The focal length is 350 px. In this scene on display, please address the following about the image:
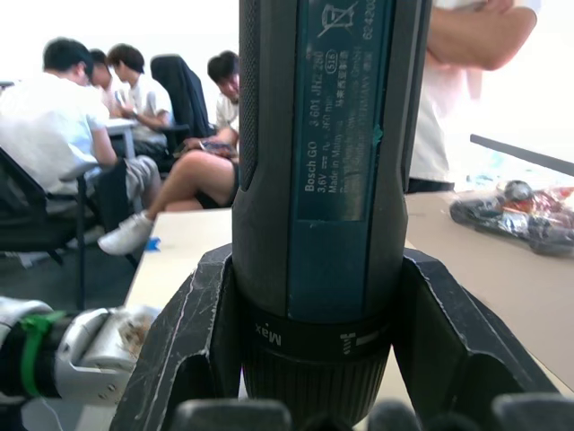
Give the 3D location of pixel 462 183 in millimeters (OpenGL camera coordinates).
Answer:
(483, 76, -969)

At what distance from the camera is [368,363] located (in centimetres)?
7.5

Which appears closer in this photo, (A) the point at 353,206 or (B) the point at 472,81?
(A) the point at 353,206

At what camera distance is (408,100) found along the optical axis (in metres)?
0.061

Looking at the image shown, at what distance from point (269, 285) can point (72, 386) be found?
22.4cm

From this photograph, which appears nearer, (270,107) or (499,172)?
(270,107)

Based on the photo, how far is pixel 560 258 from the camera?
1.612 ft

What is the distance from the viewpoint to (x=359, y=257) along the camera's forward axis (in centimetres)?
6.5

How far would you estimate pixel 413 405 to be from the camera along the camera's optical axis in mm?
72

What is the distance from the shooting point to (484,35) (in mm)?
728

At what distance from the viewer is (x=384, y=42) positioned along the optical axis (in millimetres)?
57

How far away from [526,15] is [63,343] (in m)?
0.924

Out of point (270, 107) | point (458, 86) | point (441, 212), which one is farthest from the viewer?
point (458, 86)

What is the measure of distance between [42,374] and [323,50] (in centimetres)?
26.6

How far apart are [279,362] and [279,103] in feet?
0.168

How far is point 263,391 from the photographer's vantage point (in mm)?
82

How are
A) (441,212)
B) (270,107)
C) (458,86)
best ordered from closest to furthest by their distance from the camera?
(270,107) < (441,212) < (458,86)

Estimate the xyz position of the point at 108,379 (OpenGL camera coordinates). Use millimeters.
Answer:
(-113, -106, -219)

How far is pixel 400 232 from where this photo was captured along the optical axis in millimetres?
69

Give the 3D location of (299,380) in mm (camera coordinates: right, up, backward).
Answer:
(2, -36, -74)

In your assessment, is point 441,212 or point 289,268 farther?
point 441,212
